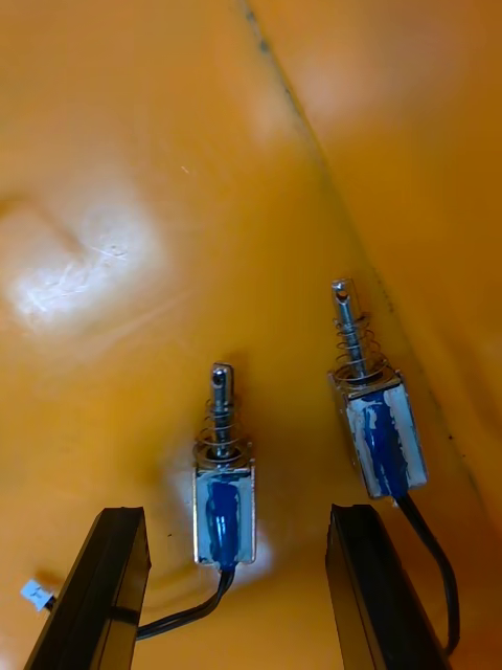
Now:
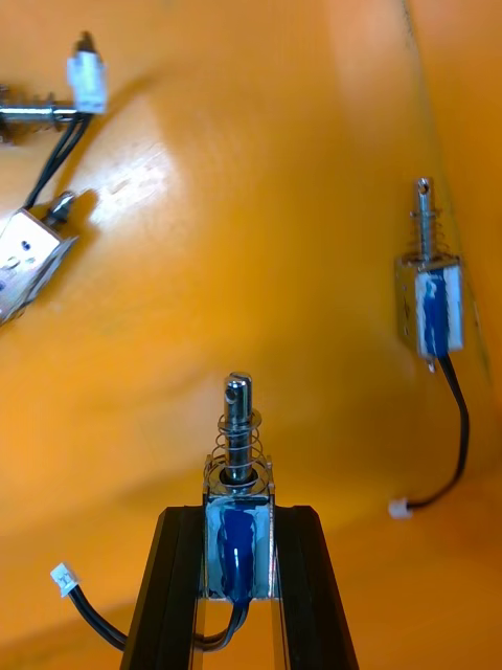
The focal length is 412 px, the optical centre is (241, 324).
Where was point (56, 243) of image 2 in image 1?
out of view
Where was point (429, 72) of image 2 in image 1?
[329, 155]
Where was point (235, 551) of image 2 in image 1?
moved
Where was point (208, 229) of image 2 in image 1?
[96, 364]
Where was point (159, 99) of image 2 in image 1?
[14, 229]
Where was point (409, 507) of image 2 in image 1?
hidden
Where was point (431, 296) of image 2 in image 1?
[371, 427]
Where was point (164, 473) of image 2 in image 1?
hidden
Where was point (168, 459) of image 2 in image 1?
hidden
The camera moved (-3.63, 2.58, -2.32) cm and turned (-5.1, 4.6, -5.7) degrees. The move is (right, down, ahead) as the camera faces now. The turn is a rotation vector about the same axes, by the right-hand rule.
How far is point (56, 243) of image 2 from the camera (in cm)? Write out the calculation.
Match in image 1: out of view, so can't triangulate
Estimated depth ≈ 11.1 cm
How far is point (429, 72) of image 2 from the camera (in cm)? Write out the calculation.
Match in image 1: (329, 155)
Lens distortion: small
Corrected for the turn = (329, 155) rotated by (5.1, -4.6, 5.7) degrees = (316, 122)
Parallax in x = 316 − 429 = -113 px
Pixels from centre = 316 − 241 = 75 px
Depth = (focal length × move right − pixels from centre × move ahead) ÷ parallax = (412 × (-3.63) − 75 × (-2.32)) ÷ (-113) = (-1495.56 − (-174)) ÷ (-113) = -1321.56 ÷ (-113) = 11.7 cm
